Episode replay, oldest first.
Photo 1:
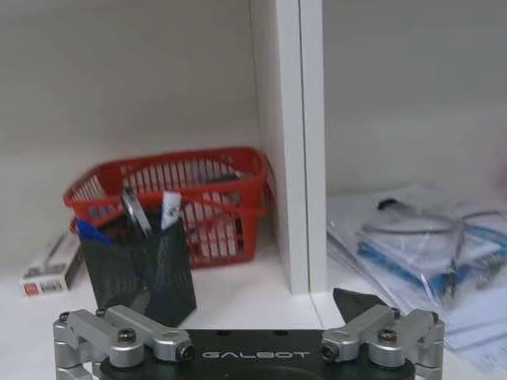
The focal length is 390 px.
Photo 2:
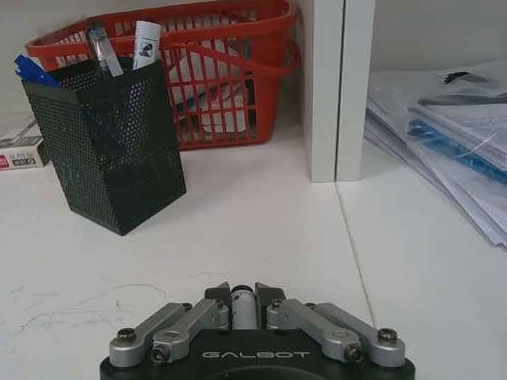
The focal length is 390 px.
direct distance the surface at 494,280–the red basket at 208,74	262 mm.
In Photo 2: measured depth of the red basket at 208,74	346 mm.
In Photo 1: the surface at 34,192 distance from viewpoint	597 mm.
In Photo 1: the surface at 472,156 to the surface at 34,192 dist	703 mm.
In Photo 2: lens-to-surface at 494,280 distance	224 mm.
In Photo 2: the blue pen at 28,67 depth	254 mm.
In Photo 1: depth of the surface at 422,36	576 mm.
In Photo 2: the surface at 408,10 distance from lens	475 mm.
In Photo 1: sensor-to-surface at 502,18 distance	579 mm.
